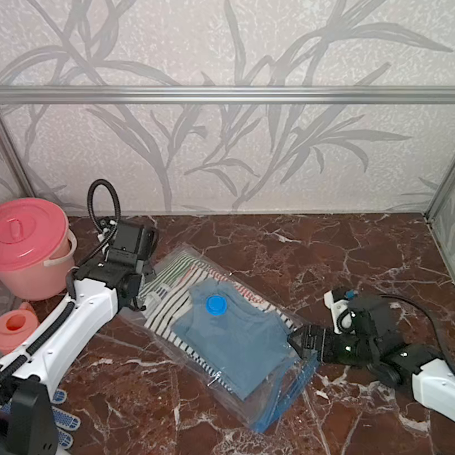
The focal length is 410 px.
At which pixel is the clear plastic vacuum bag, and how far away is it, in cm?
(231, 338), 91.6 cm
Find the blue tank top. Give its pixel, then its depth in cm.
(244, 344), 91.8 cm
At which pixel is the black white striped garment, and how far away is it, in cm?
(159, 310), 98.7 cm
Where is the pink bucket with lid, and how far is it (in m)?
(30, 243), 0.915 m
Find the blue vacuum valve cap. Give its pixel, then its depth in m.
(216, 305), 0.965 m
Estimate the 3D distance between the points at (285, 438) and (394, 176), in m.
0.783
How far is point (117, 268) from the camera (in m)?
0.621
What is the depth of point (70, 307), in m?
0.541
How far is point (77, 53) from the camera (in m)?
0.903
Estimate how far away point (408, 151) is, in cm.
111.5
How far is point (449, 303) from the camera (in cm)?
104.0
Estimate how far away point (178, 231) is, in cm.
119.0
